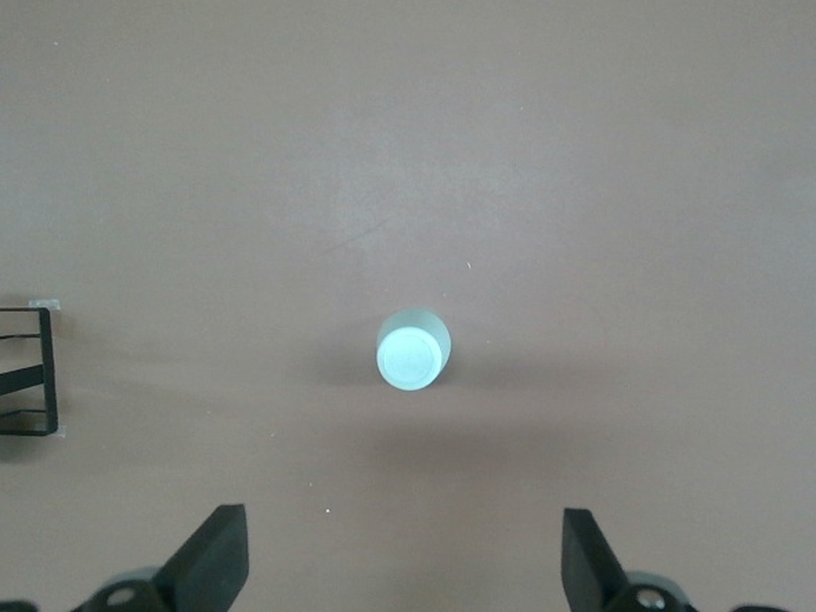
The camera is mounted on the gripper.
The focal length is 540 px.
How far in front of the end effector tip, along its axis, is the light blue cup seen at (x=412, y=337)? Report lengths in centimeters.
30.2 cm ahead.
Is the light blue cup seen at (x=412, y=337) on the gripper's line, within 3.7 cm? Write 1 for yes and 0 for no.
1
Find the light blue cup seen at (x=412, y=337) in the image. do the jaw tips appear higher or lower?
In the image, the jaw tips appear lower than the light blue cup seen at (x=412, y=337).
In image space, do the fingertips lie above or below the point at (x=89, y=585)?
The fingertips appear above the point at (x=89, y=585) in the picture.
